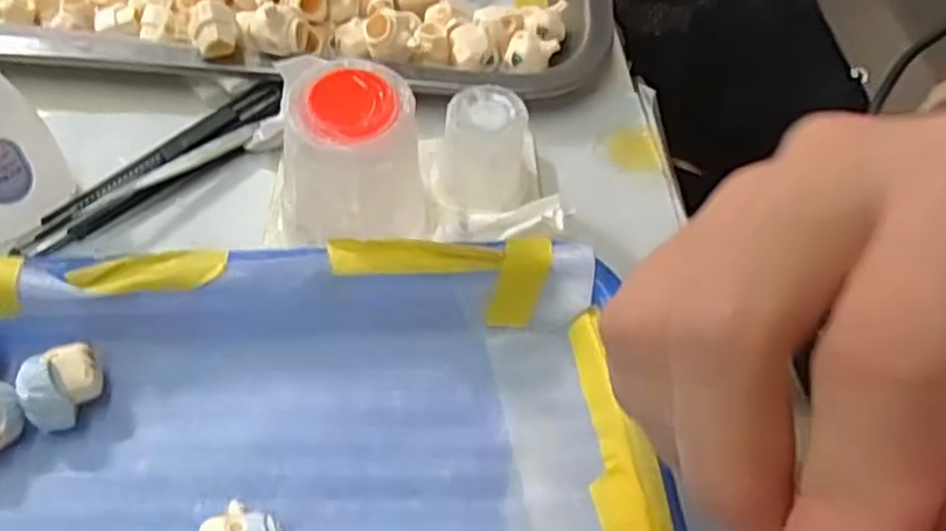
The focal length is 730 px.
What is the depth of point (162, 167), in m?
0.29
